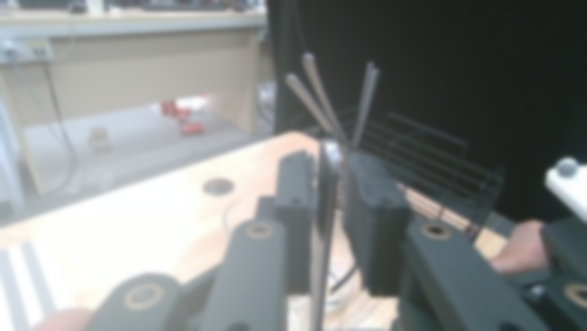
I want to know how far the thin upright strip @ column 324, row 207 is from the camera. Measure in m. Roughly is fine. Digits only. 0.1
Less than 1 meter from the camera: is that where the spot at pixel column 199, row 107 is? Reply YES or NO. NO
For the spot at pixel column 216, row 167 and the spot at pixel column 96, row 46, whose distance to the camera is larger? spot at pixel column 96, row 46
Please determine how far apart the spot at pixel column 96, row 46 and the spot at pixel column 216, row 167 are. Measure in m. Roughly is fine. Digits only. 1.2
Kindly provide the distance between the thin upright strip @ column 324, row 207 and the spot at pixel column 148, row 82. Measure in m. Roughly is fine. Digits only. 1.7
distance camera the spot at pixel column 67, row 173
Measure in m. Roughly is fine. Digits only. 1.6
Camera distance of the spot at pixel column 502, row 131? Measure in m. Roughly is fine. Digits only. 1.0
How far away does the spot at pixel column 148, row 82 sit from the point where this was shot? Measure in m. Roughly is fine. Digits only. 1.6
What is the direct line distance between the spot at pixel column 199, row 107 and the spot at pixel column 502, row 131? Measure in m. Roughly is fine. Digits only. 2.0
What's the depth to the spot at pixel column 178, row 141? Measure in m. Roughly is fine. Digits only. 2.0
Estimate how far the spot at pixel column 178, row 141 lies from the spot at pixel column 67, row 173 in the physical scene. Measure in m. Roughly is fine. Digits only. 0.6
